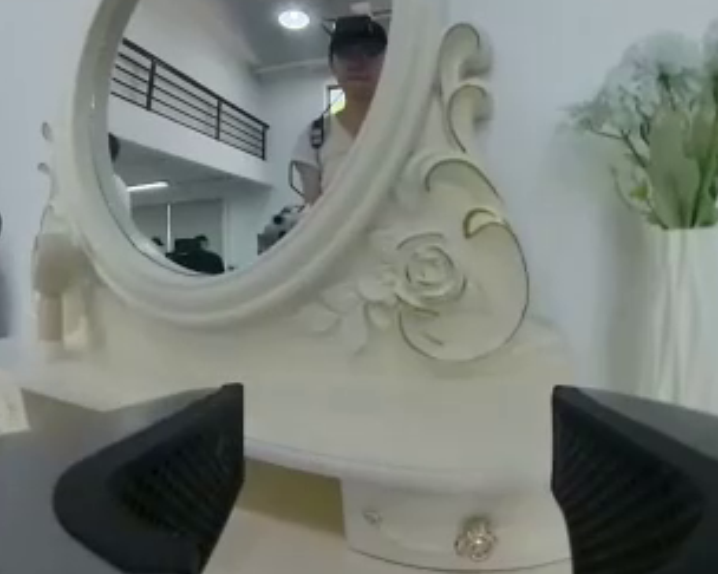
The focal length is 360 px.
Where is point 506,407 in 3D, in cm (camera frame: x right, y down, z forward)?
(12.8, 10.9, 29.9)

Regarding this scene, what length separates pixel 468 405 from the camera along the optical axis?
0.308 meters

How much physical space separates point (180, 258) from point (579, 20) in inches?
21.09

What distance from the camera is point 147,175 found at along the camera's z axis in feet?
1.417

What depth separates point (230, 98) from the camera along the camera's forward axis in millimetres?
397

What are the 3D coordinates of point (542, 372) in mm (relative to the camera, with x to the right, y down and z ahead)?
(158, 79, 293)

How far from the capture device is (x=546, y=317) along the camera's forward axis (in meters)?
0.315

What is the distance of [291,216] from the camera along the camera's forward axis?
1.219 ft

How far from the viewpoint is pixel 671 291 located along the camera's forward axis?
7.02 inches

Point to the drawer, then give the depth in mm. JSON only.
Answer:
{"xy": [397, 523], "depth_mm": 213}

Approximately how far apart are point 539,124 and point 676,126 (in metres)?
0.154

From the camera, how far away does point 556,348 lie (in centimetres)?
29.3

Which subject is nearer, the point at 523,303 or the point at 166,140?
the point at 523,303

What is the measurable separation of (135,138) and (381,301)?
416 millimetres

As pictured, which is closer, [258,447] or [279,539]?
[258,447]

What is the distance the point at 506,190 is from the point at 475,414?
0.211 meters

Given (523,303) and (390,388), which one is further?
(390,388)

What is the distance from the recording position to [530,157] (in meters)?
0.308
